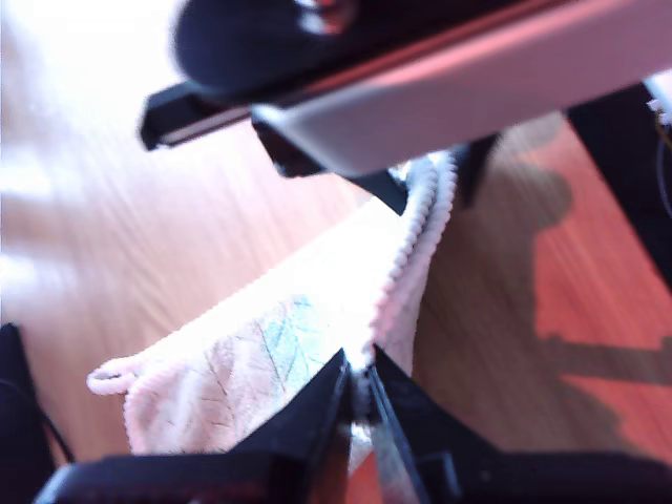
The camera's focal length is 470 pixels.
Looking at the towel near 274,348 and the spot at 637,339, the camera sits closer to the spot at 637,339.
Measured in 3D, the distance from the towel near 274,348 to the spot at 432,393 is 8.9 centimeters.
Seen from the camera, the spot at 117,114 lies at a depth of 34.0 centimeters.
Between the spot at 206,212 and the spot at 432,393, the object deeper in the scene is the spot at 206,212.
